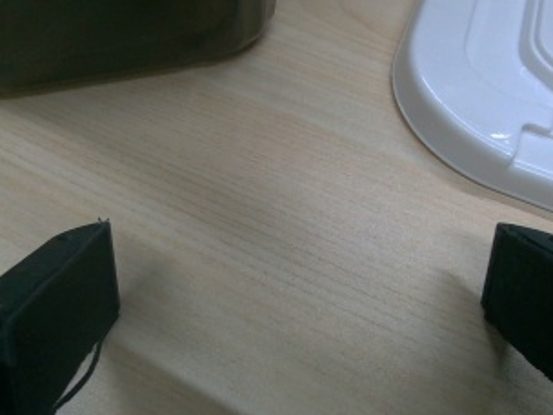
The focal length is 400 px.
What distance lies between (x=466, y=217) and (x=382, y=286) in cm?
3.4

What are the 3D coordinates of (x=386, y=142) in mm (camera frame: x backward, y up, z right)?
(-127, 20, 35)

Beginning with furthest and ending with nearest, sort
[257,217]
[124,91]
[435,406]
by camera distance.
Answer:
[124,91], [257,217], [435,406]

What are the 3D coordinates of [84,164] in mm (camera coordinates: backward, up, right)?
(-118, 13, -59)

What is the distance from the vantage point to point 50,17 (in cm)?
10.8

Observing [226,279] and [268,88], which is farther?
[268,88]

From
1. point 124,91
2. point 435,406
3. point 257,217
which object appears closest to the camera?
point 435,406

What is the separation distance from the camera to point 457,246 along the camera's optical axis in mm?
111

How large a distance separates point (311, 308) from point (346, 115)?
65 millimetres

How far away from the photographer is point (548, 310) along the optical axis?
7.5 centimetres

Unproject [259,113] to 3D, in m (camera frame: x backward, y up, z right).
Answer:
(-0.130, 0.031, -0.006)

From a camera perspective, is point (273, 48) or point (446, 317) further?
point (273, 48)

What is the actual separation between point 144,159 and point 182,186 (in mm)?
16

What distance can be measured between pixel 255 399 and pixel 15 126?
111 mm

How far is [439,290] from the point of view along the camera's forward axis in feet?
0.343

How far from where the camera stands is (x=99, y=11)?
0.110 meters

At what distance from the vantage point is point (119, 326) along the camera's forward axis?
9.6 centimetres

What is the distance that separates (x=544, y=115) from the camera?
0.115m

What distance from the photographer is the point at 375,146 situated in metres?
0.126

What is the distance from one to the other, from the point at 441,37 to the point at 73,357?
0.136 meters

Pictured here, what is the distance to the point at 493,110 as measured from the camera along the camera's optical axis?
116 mm

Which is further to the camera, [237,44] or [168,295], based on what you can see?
[237,44]

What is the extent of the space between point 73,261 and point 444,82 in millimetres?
111
